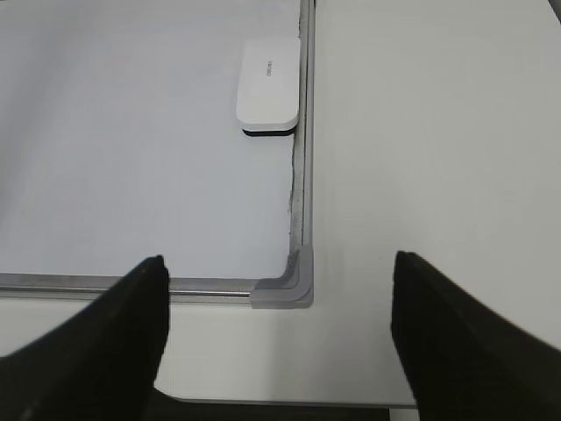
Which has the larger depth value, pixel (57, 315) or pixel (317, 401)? The farther one is pixel (57, 315).
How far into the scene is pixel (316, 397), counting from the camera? That's 12.1 inches.
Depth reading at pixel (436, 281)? 3.9 inches or so.
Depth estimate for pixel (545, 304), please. Somewhere near 12.8 inches.
